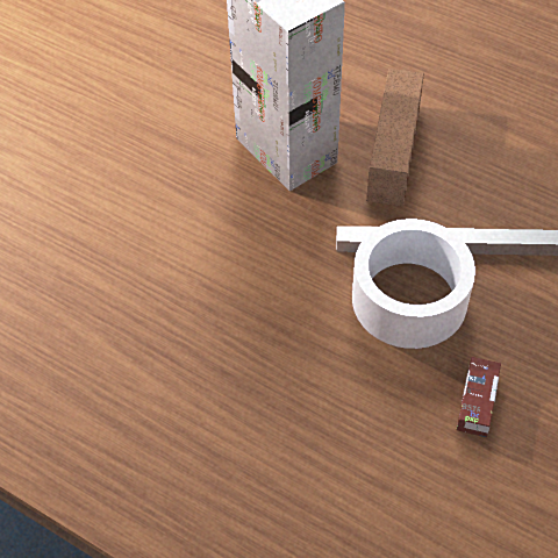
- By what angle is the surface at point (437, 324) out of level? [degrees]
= 90
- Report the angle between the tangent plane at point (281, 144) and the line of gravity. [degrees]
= 0
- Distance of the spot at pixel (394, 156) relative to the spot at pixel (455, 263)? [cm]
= 11.8
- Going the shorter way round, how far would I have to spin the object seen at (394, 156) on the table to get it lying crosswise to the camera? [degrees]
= 79
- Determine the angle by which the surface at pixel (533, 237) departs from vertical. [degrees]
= 89
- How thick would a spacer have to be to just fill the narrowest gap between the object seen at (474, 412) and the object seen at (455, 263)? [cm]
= 3.2
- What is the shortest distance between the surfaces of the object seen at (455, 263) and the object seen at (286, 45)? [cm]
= 10.8
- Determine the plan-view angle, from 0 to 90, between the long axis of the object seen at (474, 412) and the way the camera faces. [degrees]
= 17
